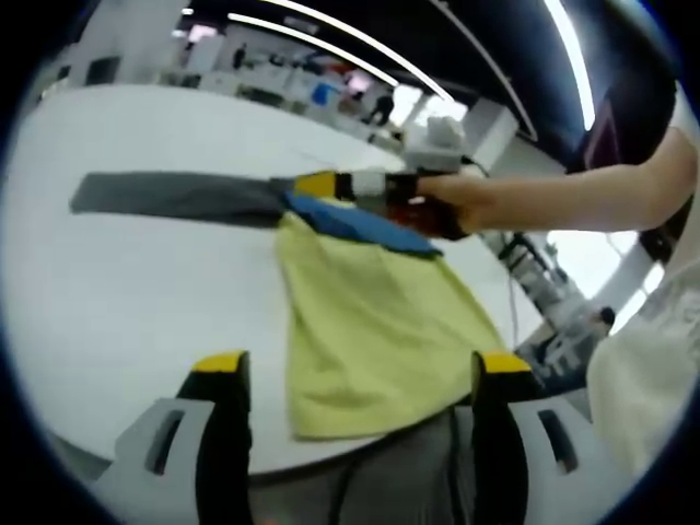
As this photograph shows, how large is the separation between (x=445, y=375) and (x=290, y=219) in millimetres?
263

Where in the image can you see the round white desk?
(120,295)

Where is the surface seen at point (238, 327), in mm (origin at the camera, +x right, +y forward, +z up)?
(-96, 162, -57)

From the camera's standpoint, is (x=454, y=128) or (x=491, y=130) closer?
(x=454, y=128)

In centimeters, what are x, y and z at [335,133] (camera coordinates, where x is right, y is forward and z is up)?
(-11.1, 97.5, 56.6)

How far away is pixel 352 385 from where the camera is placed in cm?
16.4

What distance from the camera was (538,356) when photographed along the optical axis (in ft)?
4.935

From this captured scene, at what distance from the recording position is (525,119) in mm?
2959

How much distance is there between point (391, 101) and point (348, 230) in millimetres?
4981

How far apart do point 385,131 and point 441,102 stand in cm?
343.7

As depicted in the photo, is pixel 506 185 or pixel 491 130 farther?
pixel 491 130

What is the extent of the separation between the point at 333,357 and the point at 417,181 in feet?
0.621

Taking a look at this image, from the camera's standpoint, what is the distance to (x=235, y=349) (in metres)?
0.147

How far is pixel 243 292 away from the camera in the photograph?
188 mm

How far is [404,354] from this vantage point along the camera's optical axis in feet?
0.730

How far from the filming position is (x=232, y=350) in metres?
0.145

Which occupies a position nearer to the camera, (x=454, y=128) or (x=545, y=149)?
(x=454, y=128)

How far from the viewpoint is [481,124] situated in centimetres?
355.3
